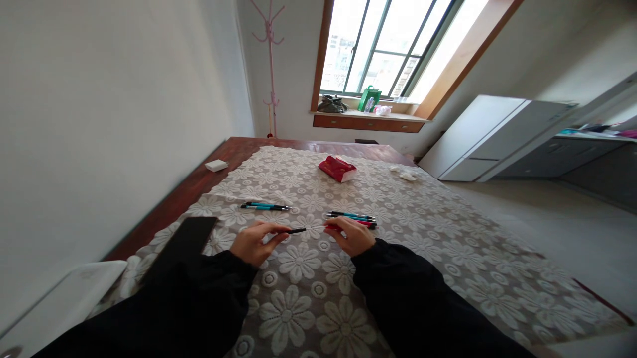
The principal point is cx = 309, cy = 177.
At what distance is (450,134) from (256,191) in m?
2.295

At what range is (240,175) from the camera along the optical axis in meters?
0.564

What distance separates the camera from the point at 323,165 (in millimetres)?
624

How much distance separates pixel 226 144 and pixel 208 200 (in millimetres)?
477

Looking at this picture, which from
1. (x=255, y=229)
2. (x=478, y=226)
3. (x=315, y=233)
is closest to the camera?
(x=255, y=229)

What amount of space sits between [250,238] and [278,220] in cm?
13.1

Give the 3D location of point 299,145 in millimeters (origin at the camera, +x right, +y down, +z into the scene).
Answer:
(-57, -233, 840)

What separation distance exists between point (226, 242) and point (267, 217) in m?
0.115

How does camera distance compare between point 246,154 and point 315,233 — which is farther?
point 246,154

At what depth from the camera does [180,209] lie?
16.45 inches

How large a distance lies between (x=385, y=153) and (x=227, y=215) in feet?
2.842

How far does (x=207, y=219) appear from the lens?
1.259ft

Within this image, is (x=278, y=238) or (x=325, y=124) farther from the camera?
(x=325, y=124)

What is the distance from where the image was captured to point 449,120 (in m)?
1.778

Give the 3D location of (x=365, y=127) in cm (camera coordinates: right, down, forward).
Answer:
(65.6, -79.6, 181.9)

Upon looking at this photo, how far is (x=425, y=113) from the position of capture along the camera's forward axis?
181.8 cm

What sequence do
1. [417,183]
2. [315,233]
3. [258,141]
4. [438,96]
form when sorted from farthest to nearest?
[438,96] > [258,141] > [417,183] > [315,233]

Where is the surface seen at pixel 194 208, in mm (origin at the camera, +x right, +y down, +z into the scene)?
(-319, 109, 424)

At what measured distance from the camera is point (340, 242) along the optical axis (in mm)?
316

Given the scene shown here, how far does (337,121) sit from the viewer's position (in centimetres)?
178.5

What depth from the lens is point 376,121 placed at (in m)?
1.846

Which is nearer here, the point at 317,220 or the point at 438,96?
the point at 317,220

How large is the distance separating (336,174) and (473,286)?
46.6cm
